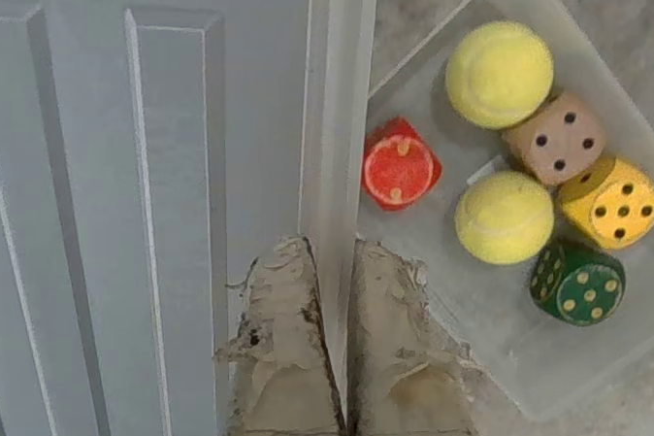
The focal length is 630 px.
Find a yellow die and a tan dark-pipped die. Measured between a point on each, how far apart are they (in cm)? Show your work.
Yellow die: at (612, 202), depth ~ 41.9 cm
Tan dark-pipped die: at (555, 137), depth ~ 40.5 cm
Gap in the image plane ~ 6.0 cm
Depth gap = 41.9 - 40.5 = 1.4 cm
Straight-line distance = sqrt(gap in the image plane**2 + depth gap**2) = sqrt(6.0**2 + 1.4**2) = 6.2 cm
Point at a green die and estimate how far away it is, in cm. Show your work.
Pixel: (577, 283)
Edges: (561, 321), (593, 248)
Apparent size = sqrt((593 - 561)**2 + (321 - 248)**2) = 80 px
Actual size ~ 5.6 cm
Depth = focal length * actual size / apparent size = 630 * 5.6 / 80 = 44.1 cm
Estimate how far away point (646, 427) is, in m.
0.547
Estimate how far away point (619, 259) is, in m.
0.456
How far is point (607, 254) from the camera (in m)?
0.465
